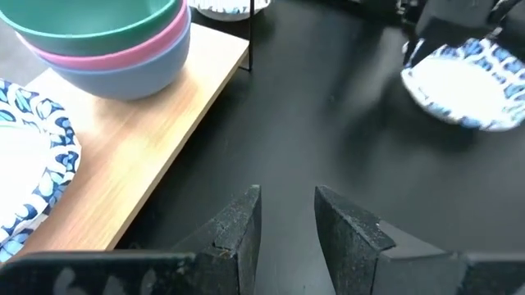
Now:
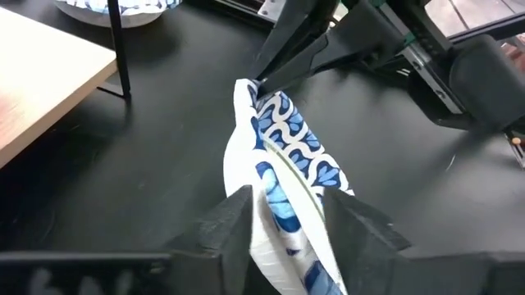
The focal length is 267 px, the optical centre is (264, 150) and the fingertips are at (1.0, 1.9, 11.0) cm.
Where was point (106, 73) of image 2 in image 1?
[244, 55]
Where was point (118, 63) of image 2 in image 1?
[249, 48]
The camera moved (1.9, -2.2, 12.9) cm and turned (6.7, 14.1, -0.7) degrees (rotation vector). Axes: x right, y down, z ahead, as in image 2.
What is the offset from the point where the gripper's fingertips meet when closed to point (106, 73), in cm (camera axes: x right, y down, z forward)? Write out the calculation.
Same point in image 1: (244, 55)
Lens distortion: small
Without the rotation = (244, 55) rotated by (-6.7, -14.1, 0.7) degrees = (178, 85)
Shift in x = 178 − 106 = 72 px
Pixels from centre = 178 − 264 = -86 px
Depth = (focal length × move right − pixels from centre × move ahead) ÷ shift = (267 × 1.9 − (-86) × 12.9) ÷ 72 = (507.3 − (-1109.4)) ÷ 72 = 1616.7 ÷ 72 = 22.5 cm
Right of the camera ≈ -13.5 cm
Down from the camera ≈ -6.6 cm
Offset = (right, down, depth) − fingertips = (-13.5, -6.6, 22.5) − (1.0, 1.9, 11.0) = (-14.5, -8.5, 11.5) cm
Would closing now pinch that exact spot? no
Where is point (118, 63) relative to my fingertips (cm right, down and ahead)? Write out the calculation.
Same point in image 1: (249, 48)
Lens distortion: small
Without the rotation = (249, 48) rotated by (-6.7, -14.1, 0.7) degrees = (184, 78)
Shift in x = 184 − 118 = 66 px
Pixels from centre = 184 − 264 = -80 px
Depth = (focal length × move right − pixels from centre × move ahead) ÷ shift = (267 × 1.9 − (-80) × 12.9) ÷ 66 = (507.3 − (-1032)) ÷ 66 = 1539.3 ÷ 66 = 23.3 cm
Right of the camera ≈ -12.9 cm
Down from the camera ≈ -7.7 cm
Offset = (right, down, depth) − fingertips = (-12.9, -7.7, 23.3) − (1.0, 1.9, 11.0) = (-13.9, -9.6, 12.3) cm
Would closing now pinch that exact spot? no
